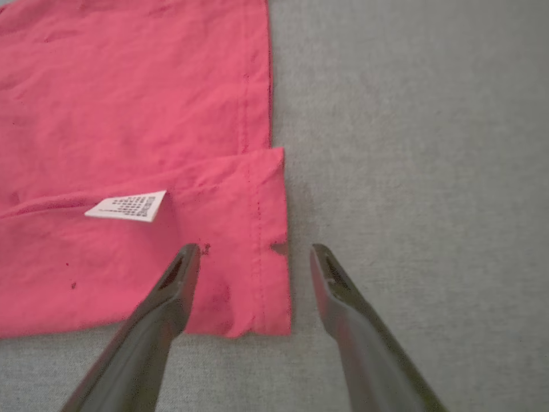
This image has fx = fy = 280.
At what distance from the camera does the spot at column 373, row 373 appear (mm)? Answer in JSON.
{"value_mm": 63}
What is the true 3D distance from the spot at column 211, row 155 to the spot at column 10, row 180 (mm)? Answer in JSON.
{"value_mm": 115}
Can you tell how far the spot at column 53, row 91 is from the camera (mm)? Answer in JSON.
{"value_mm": 167}
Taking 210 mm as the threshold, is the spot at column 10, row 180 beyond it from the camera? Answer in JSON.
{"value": false}
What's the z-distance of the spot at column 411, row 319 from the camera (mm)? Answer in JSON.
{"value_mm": 126}
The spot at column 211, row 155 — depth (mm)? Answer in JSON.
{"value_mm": 149}
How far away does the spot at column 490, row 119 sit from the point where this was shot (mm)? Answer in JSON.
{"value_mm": 160}
